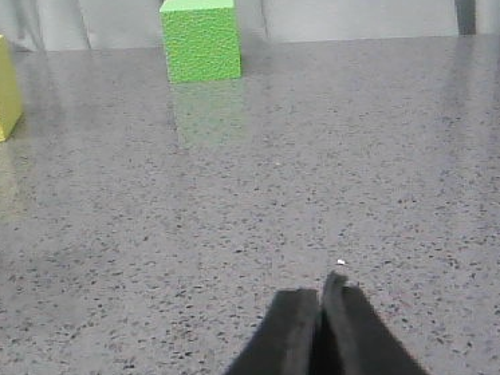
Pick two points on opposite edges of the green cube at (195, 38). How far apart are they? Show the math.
Physical span ≈ 6.0 cm
Edge pixels: (164, 42), (238, 34)
Span in pixels = √((238 − 164)² + (42 − 34)²) = 74 px
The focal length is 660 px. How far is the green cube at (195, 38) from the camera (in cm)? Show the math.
Depth = focal length × physical span / span in pixels = 660 × 6.0 / 74 = 53.5 cm
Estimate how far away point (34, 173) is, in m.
0.396
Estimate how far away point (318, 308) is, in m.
0.111
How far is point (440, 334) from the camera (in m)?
0.241
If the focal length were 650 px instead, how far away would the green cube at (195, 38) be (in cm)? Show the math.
Depth = focal length × physical span / span in pixels = 650 × 6.0 / 74 = 52.7 cm
